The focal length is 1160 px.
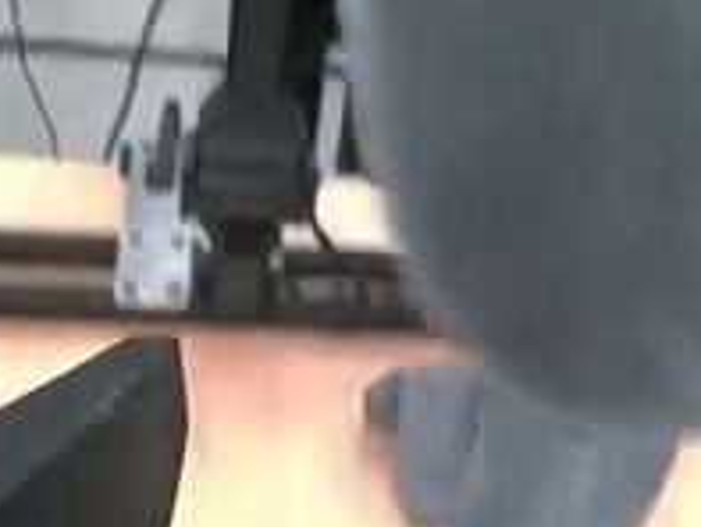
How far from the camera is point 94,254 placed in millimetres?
850

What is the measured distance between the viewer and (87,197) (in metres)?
0.912

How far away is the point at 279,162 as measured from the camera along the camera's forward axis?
748mm

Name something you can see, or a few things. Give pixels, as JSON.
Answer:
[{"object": "hat", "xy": [606, 48]}]

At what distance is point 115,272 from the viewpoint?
0.830 meters

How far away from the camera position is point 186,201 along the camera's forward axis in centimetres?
80.3

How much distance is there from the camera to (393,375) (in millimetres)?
746

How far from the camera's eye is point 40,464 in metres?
0.081
